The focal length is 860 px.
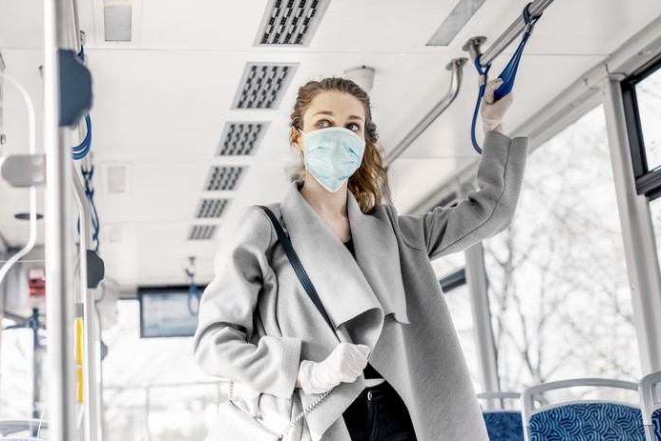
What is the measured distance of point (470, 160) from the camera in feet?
17.4

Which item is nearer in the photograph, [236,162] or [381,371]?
[381,371]

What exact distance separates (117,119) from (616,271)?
8.09ft

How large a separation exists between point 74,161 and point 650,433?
6.86ft

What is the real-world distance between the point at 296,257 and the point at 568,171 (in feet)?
10.4

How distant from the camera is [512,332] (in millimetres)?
5224

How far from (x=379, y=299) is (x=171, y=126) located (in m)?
2.93

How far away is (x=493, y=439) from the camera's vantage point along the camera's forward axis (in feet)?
11.1

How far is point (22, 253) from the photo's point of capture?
4.64 ft

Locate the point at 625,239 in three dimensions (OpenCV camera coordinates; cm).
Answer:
(129, 8, 374)

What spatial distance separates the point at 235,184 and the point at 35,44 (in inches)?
109

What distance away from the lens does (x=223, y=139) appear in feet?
14.9

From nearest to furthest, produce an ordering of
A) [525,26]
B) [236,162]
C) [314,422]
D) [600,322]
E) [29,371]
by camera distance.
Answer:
[314,422] < [29,371] < [525,26] < [600,322] < [236,162]

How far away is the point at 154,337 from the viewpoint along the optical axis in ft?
28.1

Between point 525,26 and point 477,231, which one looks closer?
point 477,231

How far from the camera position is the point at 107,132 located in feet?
14.0

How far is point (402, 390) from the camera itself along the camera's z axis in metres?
1.46

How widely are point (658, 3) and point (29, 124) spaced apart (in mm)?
2627

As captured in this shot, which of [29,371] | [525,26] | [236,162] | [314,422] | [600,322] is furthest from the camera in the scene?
[236,162]

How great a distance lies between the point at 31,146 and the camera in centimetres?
125

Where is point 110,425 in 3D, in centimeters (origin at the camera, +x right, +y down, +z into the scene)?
(-207, 192, 805)

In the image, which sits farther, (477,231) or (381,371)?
(477,231)

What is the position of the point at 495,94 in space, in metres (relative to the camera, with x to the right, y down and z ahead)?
(0.37, -0.29, 1.95)
